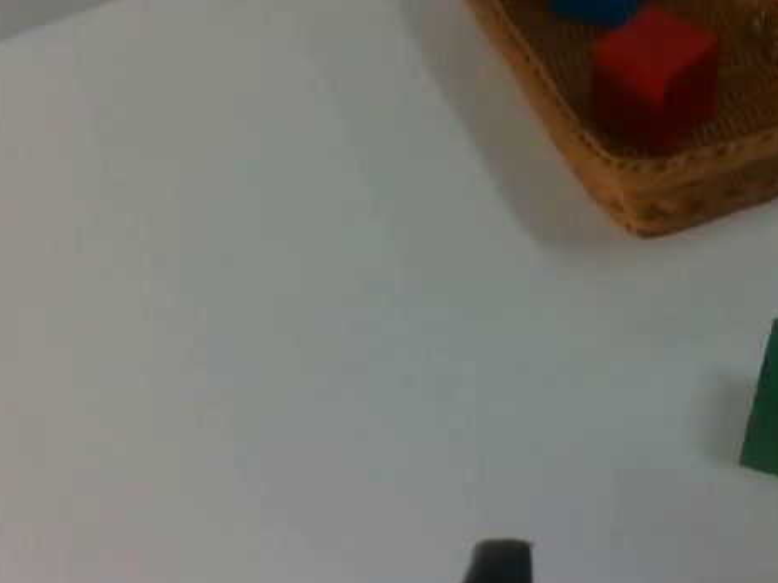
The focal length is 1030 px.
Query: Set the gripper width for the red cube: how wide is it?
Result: 68 millimeters.
